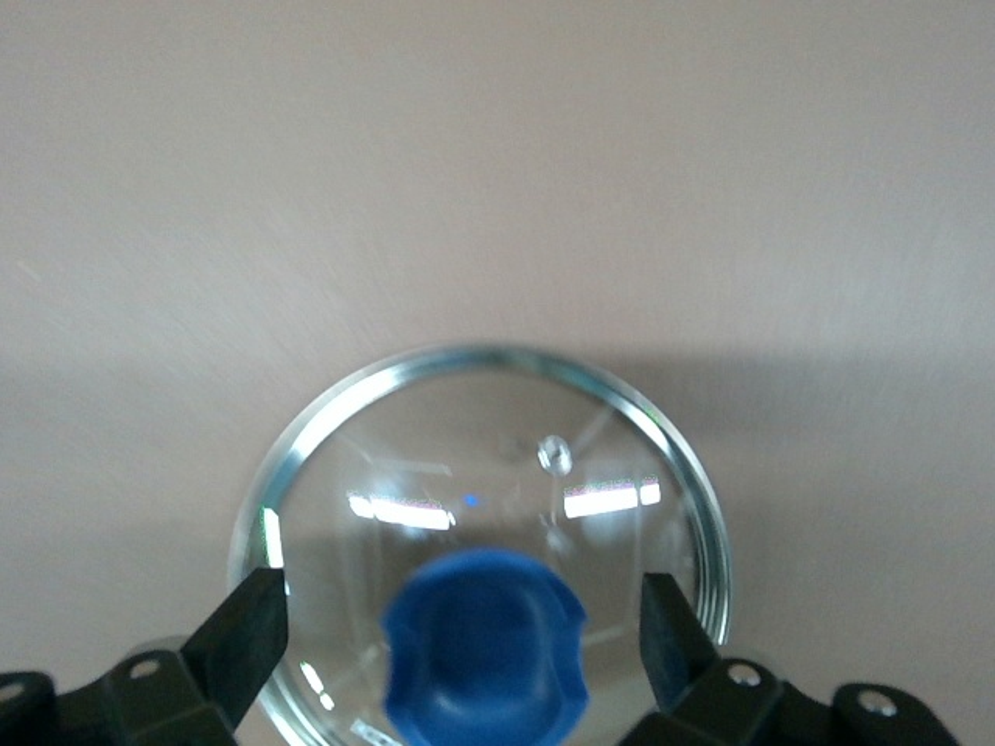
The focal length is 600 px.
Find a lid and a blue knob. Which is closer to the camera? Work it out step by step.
Lid: at (440, 454), depth ≈ 21.1 cm
Blue knob: at (482, 628), depth ≈ 16.1 cm
Depths: 16.1 < 21.1
Answer: blue knob
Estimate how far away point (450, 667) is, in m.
0.161
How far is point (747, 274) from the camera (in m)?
0.216
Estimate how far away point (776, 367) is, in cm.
21.7
